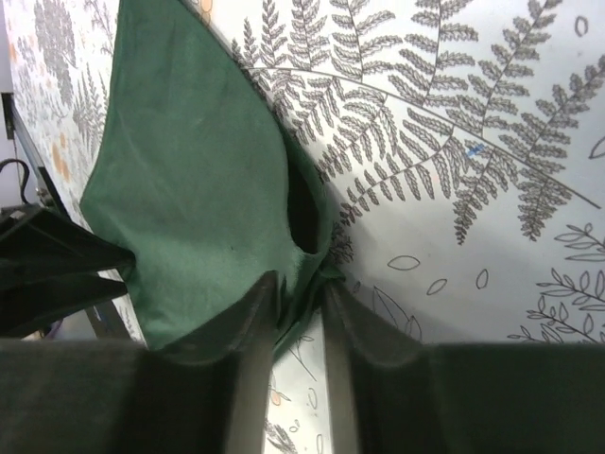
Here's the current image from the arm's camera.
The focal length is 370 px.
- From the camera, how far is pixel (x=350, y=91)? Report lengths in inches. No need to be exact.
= 5
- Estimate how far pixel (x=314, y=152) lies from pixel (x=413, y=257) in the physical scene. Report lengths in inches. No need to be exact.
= 2
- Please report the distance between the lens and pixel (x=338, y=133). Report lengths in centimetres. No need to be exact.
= 14
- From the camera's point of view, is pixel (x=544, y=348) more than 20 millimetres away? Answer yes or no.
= yes
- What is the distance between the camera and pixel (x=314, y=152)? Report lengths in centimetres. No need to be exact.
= 15
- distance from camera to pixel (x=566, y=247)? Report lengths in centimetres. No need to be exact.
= 9
